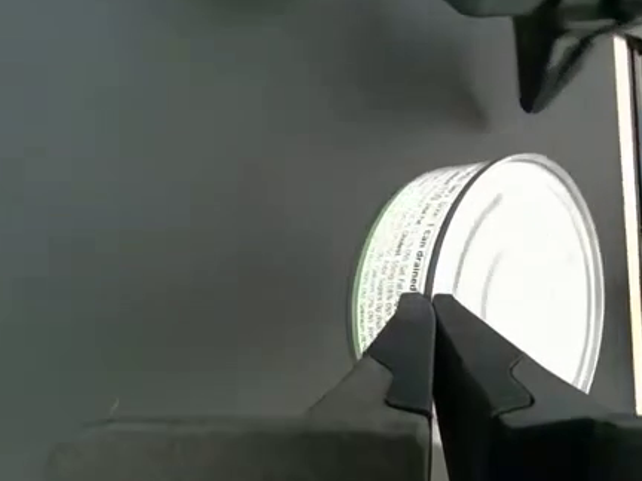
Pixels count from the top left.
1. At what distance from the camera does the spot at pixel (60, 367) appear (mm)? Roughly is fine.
176mm
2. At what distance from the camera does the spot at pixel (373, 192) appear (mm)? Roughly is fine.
240mm
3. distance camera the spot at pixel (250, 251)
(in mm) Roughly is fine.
210mm
